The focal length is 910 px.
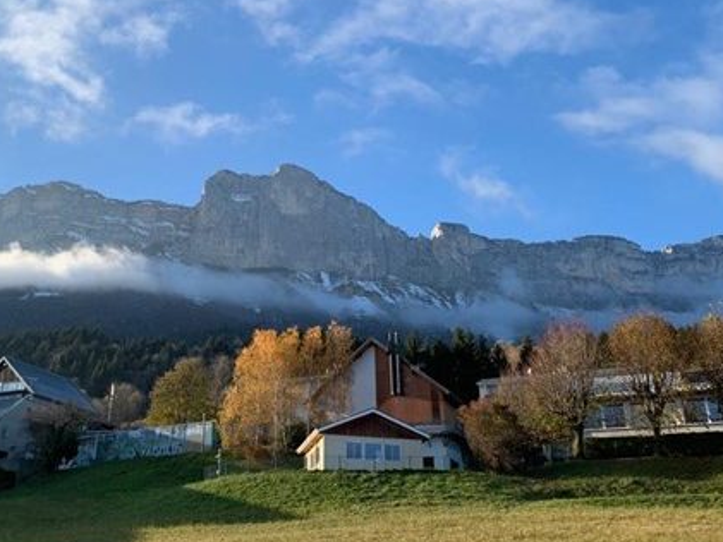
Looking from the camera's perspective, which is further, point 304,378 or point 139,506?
point 304,378

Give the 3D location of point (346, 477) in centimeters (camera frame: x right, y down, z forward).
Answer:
(-82, 1073, 4746)

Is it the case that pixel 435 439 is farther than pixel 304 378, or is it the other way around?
pixel 304 378

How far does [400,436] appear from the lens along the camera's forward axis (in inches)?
2162

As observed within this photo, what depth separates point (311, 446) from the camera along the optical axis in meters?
54.8

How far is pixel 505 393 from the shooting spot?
58.5 m

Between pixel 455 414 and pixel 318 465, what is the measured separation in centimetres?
1622

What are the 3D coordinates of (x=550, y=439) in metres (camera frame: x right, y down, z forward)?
(11.41, 10.28, 56.61)

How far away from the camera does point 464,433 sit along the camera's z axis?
5790 cm

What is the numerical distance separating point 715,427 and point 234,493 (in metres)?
34.0

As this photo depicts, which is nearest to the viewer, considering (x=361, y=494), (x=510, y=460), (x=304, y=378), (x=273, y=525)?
(x=273, y=525)

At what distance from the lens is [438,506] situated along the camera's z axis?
40248 mm

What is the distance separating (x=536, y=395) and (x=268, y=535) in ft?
92.4

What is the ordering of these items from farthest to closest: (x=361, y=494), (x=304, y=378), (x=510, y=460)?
1. (x=304, y=378)
2. (x=510, y=460)
3. (x=361, y=494)

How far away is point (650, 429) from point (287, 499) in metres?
27.7

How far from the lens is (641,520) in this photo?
32.2 meters

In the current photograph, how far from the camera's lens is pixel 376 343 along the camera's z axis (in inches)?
2699

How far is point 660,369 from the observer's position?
57389 mm

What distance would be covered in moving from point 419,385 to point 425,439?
12.1 m

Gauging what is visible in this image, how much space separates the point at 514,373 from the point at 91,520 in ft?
106

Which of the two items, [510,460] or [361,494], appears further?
[510,460]

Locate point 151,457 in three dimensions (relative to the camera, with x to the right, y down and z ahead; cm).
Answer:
(-1449, 1291, 6234)

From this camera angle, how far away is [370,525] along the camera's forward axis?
112ft
